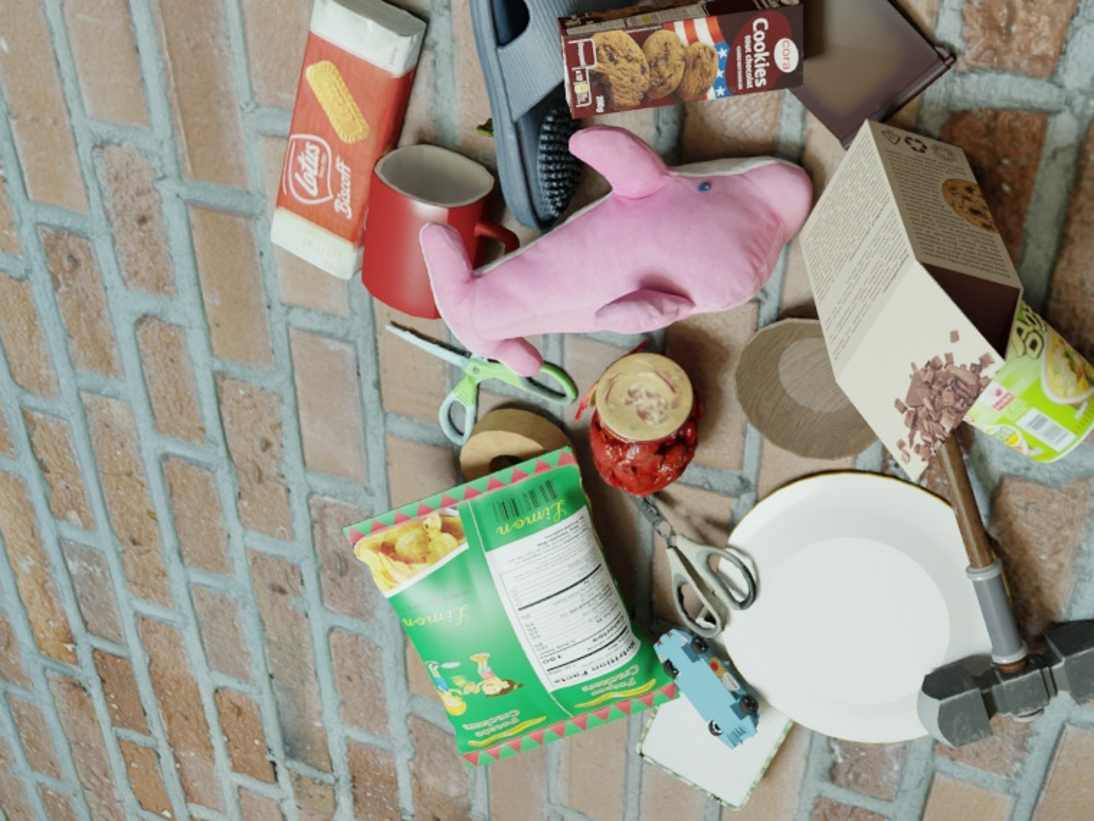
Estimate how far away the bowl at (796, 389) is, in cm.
94.1
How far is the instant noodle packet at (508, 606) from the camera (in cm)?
108.8
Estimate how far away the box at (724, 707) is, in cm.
114.3
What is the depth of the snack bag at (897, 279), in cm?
77.2
